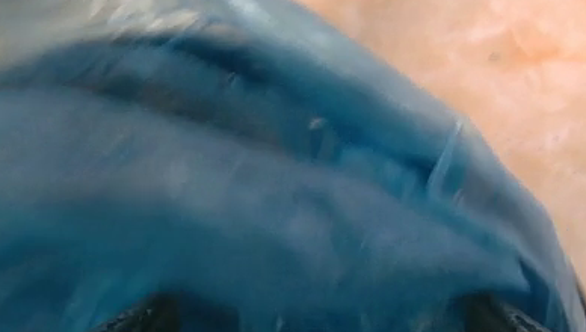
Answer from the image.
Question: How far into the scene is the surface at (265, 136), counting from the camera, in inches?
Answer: around 6.0 inches

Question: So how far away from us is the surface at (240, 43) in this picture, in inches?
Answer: around 6.1 inches

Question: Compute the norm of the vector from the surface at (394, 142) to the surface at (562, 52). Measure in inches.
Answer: around 12.4 inches

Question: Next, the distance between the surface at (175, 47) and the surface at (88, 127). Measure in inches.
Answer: around 1.1 inches

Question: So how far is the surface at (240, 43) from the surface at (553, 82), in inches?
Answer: around 12.5 inches

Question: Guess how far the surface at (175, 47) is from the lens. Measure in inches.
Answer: around 6.1 inches

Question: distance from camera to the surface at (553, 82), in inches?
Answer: around 16.3 inches

